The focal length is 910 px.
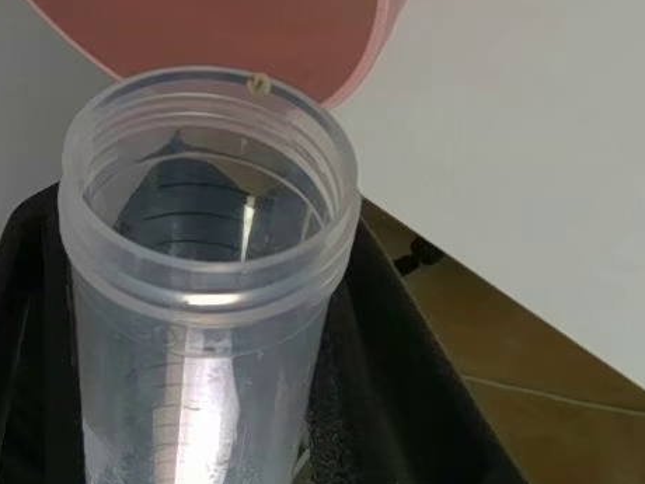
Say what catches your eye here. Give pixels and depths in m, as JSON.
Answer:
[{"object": "test tube", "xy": [201, 337], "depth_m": 0.101}]

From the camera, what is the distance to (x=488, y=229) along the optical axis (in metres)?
0.385

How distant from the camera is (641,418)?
2.015 m

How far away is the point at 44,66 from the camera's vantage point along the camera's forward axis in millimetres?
522

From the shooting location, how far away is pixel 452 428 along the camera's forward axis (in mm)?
91

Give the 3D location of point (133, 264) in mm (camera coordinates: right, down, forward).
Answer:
(-20, 2, 96)

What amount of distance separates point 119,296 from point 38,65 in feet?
1.489

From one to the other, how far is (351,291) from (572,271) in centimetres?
27.7

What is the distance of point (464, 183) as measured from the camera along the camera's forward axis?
1.221ft

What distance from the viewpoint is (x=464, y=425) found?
90 mm

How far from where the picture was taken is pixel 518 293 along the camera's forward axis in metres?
0.405

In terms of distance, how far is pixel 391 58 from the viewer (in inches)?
13.46

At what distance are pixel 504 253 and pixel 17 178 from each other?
0.322 meters

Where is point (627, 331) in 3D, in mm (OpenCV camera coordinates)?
(113, 35, 383)
